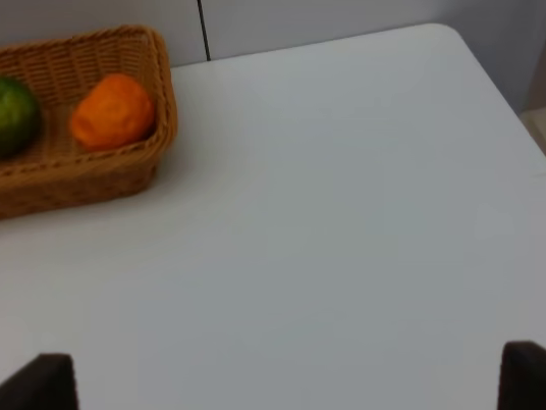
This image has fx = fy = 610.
### How far is the spot at pixel [376, 210] from the spot at pixel [424, 240], in centimetres? Leave out the unit.
4.9

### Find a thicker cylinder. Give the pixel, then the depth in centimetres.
No thicker cylinder in view.

### what depth is the spot at pixel [356, 361] at
[centimetres] Leave out the unit.
42.1

### Depth reading at the tan basket at [55, 168], in centimetres? Leave out the unit.
48.3

